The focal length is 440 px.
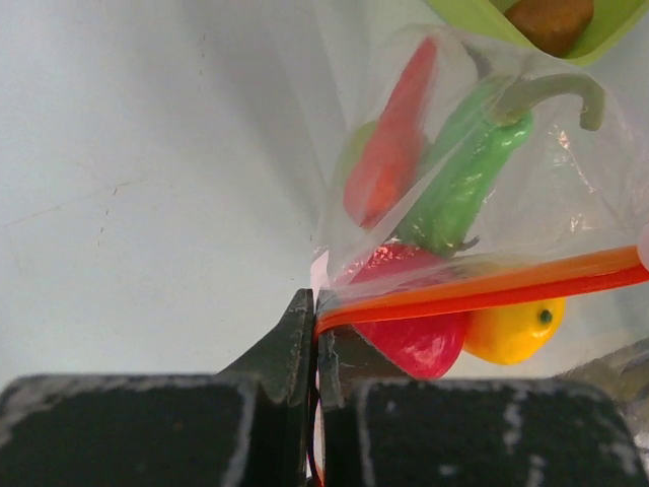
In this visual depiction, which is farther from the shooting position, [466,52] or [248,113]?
[466,52]

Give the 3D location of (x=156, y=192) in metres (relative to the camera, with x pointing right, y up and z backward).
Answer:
(-0.146, 0.045, -0.378)

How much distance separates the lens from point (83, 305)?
36.8cm

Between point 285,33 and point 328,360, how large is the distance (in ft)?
1.25

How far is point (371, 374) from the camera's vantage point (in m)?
0.08

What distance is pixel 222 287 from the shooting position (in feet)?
1.29

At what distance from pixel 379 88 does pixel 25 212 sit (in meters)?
0.33

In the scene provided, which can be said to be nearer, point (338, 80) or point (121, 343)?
point (121, 343)

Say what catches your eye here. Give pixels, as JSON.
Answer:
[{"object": "orange mango", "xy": [512, 330]}, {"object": "carrot", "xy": [390, 142]}, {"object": "orange-red zipper", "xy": [517, 279]}]

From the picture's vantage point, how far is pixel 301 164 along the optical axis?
0.41 m

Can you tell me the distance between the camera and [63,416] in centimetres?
3.2

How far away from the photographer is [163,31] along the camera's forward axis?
0.38m

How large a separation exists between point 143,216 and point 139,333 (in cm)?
10.2

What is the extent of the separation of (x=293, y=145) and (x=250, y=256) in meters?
0.11

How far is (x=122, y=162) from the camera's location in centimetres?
37.2

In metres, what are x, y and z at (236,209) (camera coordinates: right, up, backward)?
(-0.079, 0.031, -0.394)

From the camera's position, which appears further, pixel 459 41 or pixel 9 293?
pixel 459 41

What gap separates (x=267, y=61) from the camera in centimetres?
39.6
